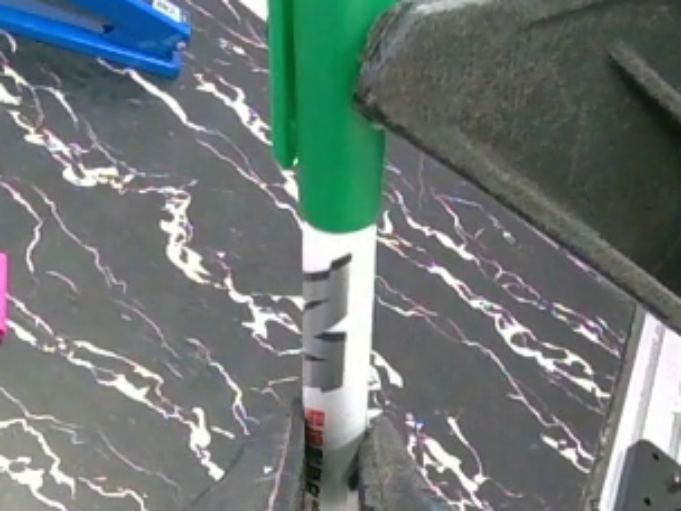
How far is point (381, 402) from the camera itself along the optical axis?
1.554 ft

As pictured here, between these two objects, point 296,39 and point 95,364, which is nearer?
point 296,39

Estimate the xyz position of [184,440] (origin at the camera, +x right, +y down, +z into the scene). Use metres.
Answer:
(-0.071, 0.085, 0.399)

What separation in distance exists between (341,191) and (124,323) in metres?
0.334

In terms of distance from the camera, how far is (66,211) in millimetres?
453

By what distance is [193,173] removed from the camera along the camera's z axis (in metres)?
0.518

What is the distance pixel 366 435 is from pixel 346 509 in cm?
1.6

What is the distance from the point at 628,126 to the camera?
0.402ft

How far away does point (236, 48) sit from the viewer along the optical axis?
0.620m

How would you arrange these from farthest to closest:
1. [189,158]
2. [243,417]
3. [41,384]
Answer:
[189,158]
[243,417]
[41,384]

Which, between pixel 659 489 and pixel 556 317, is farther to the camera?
pixel 556 317

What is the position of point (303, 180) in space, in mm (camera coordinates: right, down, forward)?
(-5, -9, 110)

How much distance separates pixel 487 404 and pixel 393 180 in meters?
0.177

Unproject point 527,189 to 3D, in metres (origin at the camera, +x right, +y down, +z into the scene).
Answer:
(0.024, -0.008, 0.115)

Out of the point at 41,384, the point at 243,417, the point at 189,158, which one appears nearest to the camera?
the point at 41,384

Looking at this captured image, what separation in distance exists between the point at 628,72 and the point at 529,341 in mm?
473

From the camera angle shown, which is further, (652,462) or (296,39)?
(652,462)

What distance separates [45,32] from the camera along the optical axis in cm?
52.1

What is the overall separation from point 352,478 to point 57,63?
44.1cm

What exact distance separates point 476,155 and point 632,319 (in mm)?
585

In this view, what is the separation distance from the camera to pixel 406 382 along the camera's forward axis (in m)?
0.492

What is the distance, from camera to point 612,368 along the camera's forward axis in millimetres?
599

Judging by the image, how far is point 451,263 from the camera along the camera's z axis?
1.918 ft
